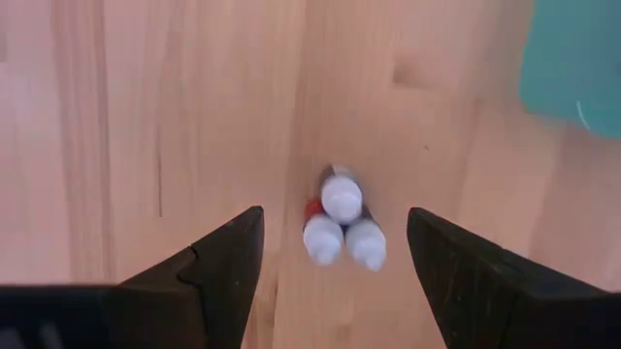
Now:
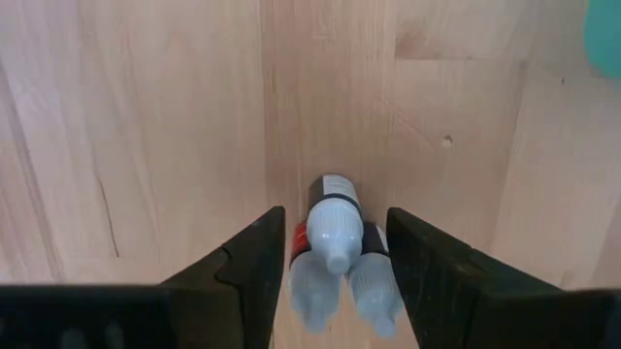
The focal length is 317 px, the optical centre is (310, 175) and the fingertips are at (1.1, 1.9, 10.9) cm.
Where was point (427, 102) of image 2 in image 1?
[412, 120]
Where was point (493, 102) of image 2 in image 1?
[457, 125]
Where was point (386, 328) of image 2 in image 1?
[375, 263]
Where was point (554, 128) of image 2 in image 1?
[498, 147]
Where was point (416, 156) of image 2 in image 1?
[402, 158]
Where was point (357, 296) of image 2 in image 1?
[354, 243]
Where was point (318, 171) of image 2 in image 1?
[328, 160]
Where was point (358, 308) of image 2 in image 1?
[355, 250]
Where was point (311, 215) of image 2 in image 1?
[324, 188]
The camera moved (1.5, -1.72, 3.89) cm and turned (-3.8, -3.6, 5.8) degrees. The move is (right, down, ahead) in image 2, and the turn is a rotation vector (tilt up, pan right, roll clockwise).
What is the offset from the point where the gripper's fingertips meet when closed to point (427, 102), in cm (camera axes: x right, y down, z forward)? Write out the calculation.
Match in image 1: (412, 120)
Lens distortion: small
With the camera's turn undone = (412, 120) rotated by (3.8, 3.6, -5.8) degrees = (429, 85)
Parallax in y = 85 - 102 = -17 px
Pixels from centre = 85 - 175 = -90 px
Depth = (focal length × move down - pixels from centre × move ahead) / parallax = (317 × (-1.72) - (-90) × 3.89) / (-17) = (-545.24 - (-350.1)) / (-17) = -195.14 / (-17) = 11.5 cm
Right of the camera = (x - centre x) × depth / focal length = (427 - 310) × 11.5 / 317 = 4.2 cm
Down from the camera = (y - centre y) × depth / focal length = (102 - 175) × 11.5 / 317 = -2.6 cm
Offset = (right, down, depth) - fingertips = (4.2, -2.6, 11.5) - (1.1, 1.9, 10.9) = (3.1, -4.5, 0.6) cm
Between the fingers? no
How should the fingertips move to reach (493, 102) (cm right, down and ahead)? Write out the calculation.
Match in image 1: (457, 125)
Lens distortion: small
With the camera's turn undone = (457, 125) rotated by (3.8, 3.6, -5.8) degrees = (477, 85)
Parallax in y = 85 - 102 = -17 px
Pixels from centre = 85 - 175 = -90 px
Depth = (focal length × move down - pixels from centre × move ahead) / parallax = (317 × (-1.72) - (-90) × 3.89) / (-17) = (-545.24 - (-350.1)) / (-17) = -195.14 / (-17) = 11.5 cm
Right of the camera = (x - centre x) × depth / focal length = (493 - 310) × 11.5 / 317 = 6.6 cm
Down from the camera = (y - centre y) × depth / focal length = (102 - 175) × 11.5 / 317 = -2.6 cm
Offset = (right, down, depth) - fingertips = (6.6, -2.6, 11.5) - (1.1, 1.9, 10.9) = (5.5, -4.5, 0.6) cm
Between the fingers? no
